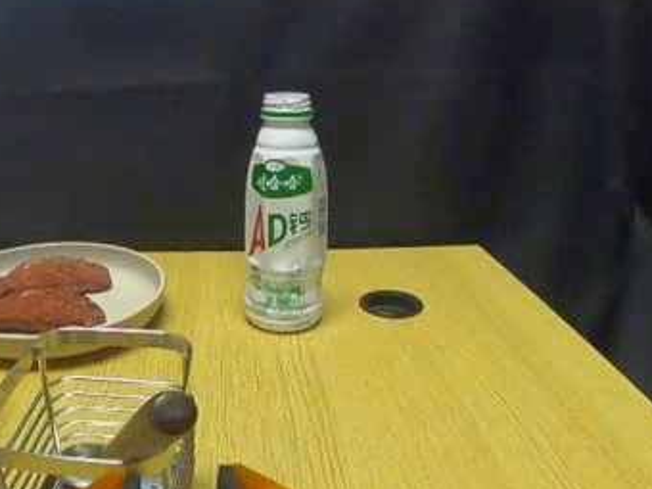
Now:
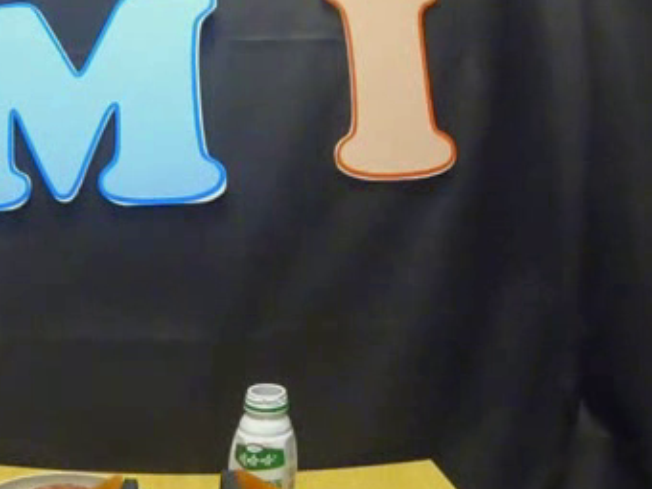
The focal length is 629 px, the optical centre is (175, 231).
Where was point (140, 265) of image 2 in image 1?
[143, 6]
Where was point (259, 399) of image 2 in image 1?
[279, 104]
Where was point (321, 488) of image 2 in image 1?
[356, 265]
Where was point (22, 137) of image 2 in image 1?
out of view
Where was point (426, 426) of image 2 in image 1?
[468, 213]
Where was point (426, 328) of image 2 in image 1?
[464, 96]
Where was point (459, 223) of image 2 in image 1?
out of view
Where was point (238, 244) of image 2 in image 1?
out of view
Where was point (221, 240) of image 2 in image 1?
out of view
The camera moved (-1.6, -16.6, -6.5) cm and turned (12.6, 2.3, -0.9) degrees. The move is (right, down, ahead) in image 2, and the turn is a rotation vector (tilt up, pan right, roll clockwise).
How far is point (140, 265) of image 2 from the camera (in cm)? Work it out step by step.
In image 1: (143, 6)
Lens distortion: too large to triangulate
Estimated depth ≈ 74.1 cm
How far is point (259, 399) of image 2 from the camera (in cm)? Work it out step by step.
In image 1: (279, 104)
Lens distortion: too large to triangulate
Estimated depth ≈ 52.3 cm
